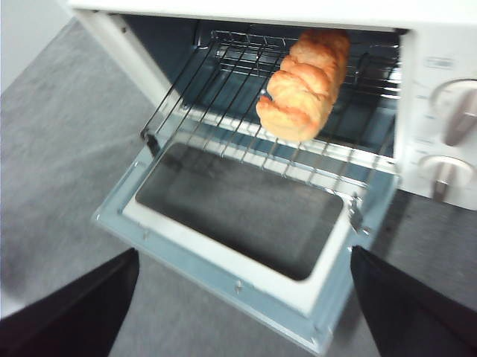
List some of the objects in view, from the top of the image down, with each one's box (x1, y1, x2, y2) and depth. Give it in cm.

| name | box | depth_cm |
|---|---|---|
| white toaster oven | [70, 0, 477, 353] | 35.7 |
| golden brown bread | [256, 30, 350, 141] | 27.3 |

